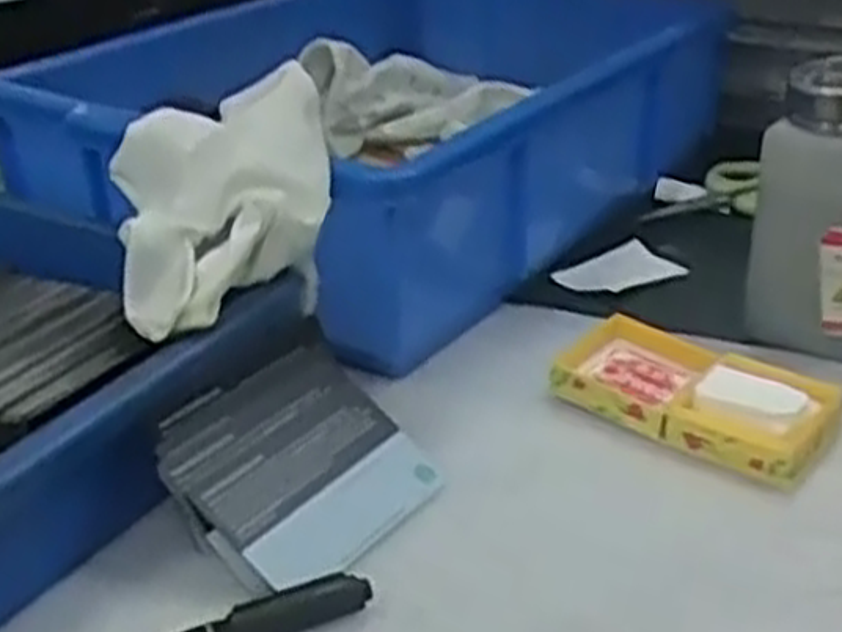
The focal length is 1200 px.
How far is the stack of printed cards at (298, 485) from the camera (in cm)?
42.7
